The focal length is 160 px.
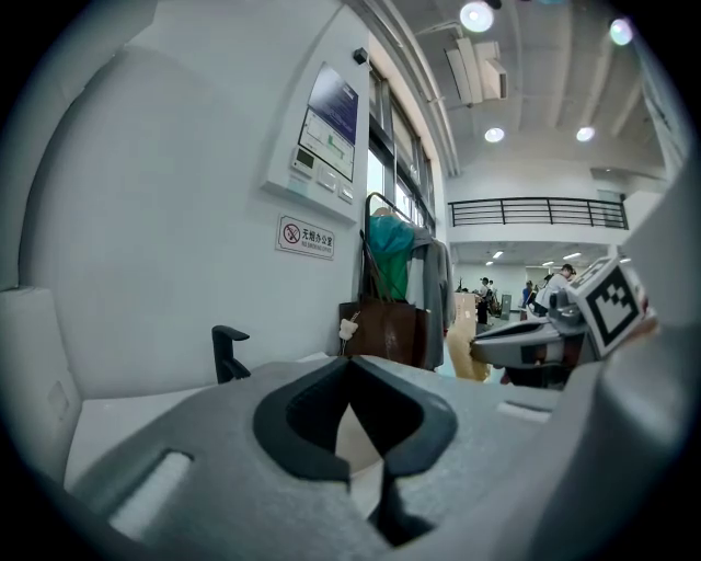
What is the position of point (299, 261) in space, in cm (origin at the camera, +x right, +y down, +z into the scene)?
(-16.8, -5.6, 54.4)

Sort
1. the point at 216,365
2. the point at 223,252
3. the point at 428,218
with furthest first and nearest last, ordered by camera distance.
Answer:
the point at 428,218 > the point at 223,252 > the point at 216,365

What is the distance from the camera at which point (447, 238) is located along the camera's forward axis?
372.2 centimetres

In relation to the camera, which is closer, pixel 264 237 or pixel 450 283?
pixel 264 237

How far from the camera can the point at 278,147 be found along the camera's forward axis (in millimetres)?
399

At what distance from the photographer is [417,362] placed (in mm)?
491

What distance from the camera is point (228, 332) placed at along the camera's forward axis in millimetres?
263

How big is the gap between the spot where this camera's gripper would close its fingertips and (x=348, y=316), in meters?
0.58

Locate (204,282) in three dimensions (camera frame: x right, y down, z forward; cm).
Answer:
(-34.4, 1.0, 32.0)

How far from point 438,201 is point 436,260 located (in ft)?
12.80

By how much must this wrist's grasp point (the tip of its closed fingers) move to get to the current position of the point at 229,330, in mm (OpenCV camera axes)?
(-239, 48, 161)

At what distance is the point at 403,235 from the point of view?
80.8cm

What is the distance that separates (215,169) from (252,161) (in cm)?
11.3

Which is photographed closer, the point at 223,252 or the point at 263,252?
the point at 223,252

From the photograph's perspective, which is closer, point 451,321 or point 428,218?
point 451,321

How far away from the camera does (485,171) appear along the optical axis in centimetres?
377.5

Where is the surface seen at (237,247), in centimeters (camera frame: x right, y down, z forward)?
(-29.4, -8.1, 38.3)

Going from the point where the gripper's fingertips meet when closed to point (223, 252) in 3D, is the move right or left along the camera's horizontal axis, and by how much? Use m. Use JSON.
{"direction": "left", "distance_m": 0.322}

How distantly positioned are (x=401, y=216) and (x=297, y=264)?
34.82 inches

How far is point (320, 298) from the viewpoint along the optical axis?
62.1 cm

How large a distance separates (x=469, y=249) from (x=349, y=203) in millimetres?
5795

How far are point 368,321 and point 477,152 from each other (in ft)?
21.79

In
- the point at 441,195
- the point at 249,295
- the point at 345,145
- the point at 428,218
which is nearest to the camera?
the point at 249,295

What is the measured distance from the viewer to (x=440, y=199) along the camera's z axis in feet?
12.00

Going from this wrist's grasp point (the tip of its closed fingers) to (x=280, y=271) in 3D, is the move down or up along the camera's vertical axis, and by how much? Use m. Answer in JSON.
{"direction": "up", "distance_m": 0.074}

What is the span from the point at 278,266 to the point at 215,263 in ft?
0.60

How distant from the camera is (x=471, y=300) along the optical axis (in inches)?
114.32
